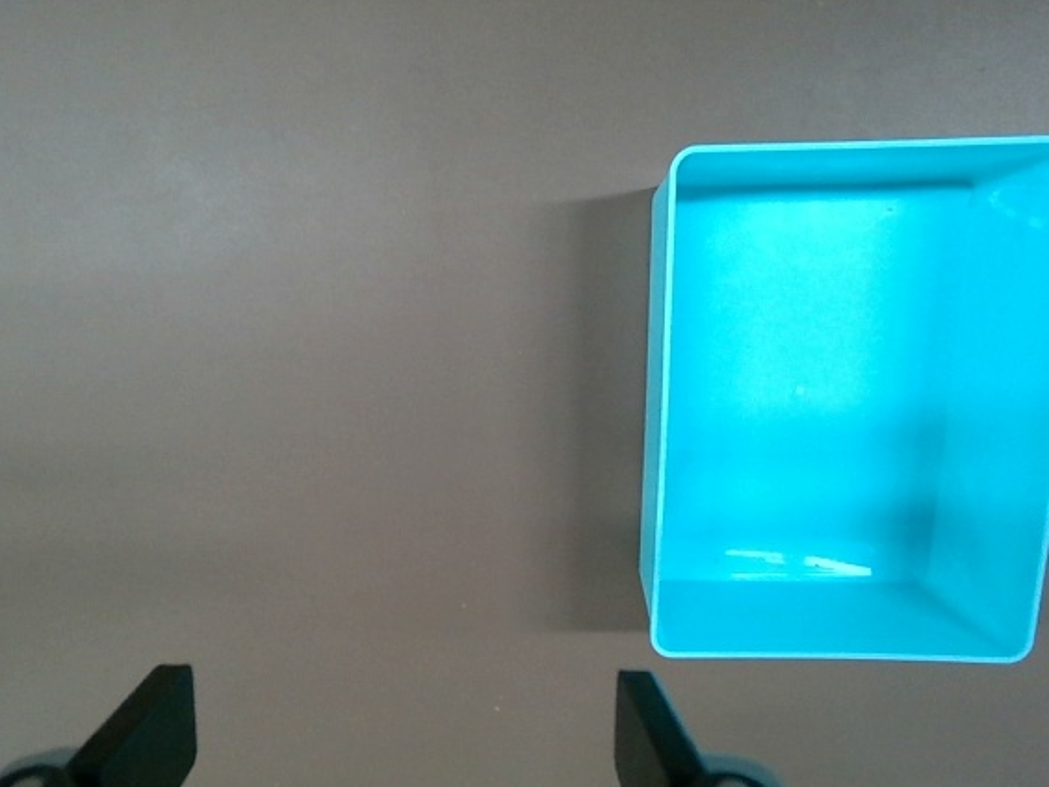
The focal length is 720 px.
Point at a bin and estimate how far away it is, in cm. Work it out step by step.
Position in the image: (973, 632)
Endpoints: (843, 143), (843, 657)
Size in pixels = 657 - 143 = 514 px
Physical size ≈ 31.9 cm
Depth = focal length * physical size / size in pixels = 720 * 31.9 / 514 = 44.7 cm
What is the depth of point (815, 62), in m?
0.483
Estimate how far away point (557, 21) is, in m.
0.488
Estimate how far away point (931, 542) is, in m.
0.544
